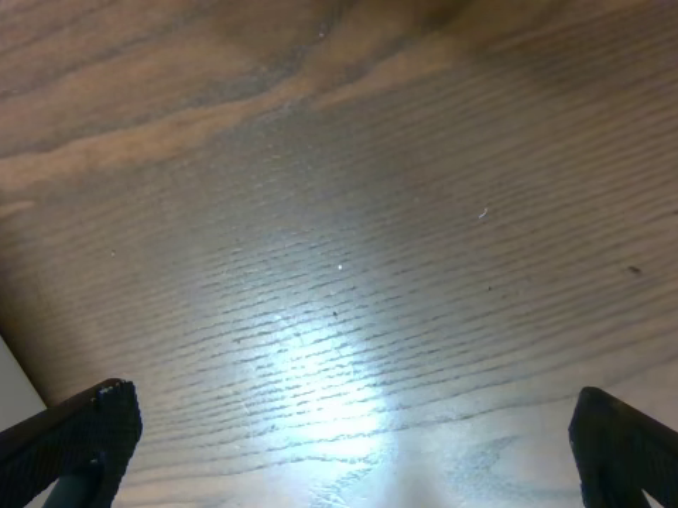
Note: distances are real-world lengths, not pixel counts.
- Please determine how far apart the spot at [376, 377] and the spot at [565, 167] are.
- 13.0cm.
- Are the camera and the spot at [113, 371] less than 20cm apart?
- No.
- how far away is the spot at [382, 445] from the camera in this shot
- 23.8cm.
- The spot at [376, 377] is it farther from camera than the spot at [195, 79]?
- Yes.
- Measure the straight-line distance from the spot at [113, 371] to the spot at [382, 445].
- 14.4cm.
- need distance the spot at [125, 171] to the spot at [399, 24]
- 13.5cm.
